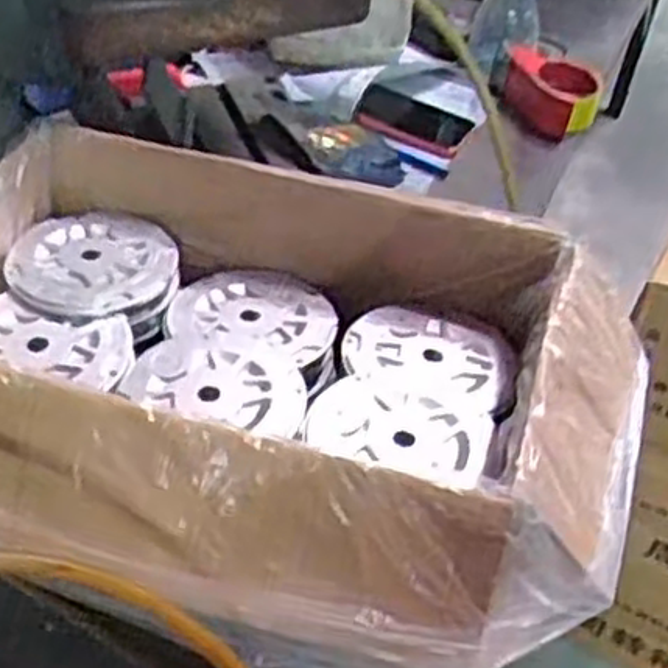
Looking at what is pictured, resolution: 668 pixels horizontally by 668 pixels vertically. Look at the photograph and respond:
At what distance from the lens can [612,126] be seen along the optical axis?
7.302ft

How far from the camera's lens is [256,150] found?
1073mm

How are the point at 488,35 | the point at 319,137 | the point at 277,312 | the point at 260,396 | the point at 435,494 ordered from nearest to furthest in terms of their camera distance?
the point at 435,494, the point at 260,396, the point at 277,312, the point at 319,137, the point at 488,35

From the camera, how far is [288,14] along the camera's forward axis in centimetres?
83.1

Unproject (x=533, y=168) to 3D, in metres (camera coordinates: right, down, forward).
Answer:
(0.230, -0.191, 1.193)

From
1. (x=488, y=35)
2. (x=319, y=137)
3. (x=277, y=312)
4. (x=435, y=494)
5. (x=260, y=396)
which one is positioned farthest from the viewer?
(x=488, y=35)

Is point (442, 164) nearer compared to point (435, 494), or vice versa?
point (435, 494)

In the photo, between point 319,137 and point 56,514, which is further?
point 319,137

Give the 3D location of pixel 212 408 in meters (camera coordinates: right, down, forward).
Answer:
(-0.088, 0.054, 0.717)

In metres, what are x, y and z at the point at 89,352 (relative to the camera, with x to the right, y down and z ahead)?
(-0.184, 0.014, 0.743)

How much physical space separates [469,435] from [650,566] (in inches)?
27.17

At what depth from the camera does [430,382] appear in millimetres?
754

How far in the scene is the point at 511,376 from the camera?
77.6 cm

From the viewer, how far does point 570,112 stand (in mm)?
1185

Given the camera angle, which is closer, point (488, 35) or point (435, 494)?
point (435, 494)

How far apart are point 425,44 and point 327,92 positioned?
0.163 meters

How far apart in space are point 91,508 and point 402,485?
7.93 inches

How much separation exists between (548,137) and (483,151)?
0.104 m

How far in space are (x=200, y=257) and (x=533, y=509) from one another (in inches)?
15.74

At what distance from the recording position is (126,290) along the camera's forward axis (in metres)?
0.770

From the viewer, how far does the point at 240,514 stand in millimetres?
615

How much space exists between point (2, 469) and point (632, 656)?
1.000 m

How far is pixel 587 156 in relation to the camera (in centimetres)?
215.4
